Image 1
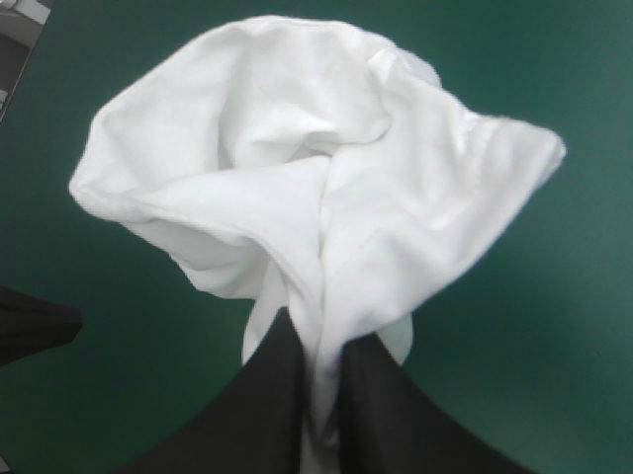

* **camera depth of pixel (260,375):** 3.4 in
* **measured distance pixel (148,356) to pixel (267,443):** 15.4 in
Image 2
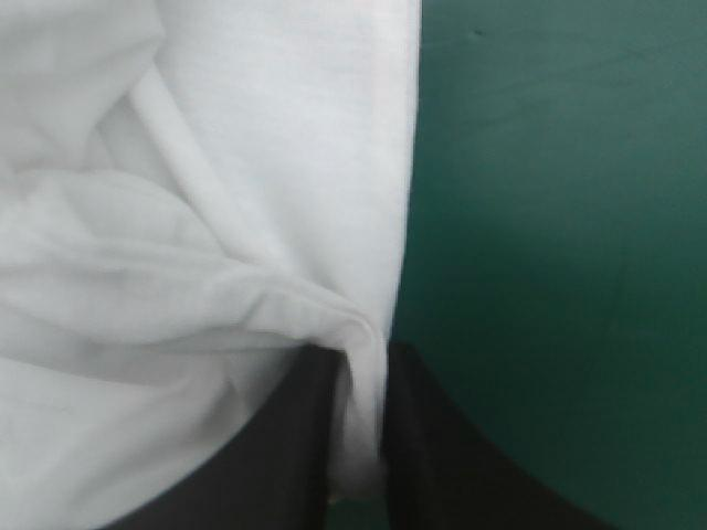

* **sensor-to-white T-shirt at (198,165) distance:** 4.2 in
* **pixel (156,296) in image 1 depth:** 17.1 in
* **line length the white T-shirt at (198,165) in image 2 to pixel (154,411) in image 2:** 2.1 in
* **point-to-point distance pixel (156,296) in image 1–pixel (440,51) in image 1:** 12.4 in
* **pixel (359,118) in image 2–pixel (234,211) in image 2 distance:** 1.2 in
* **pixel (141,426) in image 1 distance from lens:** 16.0 in
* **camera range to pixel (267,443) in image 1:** 2.6 in
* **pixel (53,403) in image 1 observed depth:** 18.3 in
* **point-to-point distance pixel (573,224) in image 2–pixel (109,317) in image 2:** 3.5 in
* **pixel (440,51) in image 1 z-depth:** 14.8 in
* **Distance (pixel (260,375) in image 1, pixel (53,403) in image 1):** 18.5 in
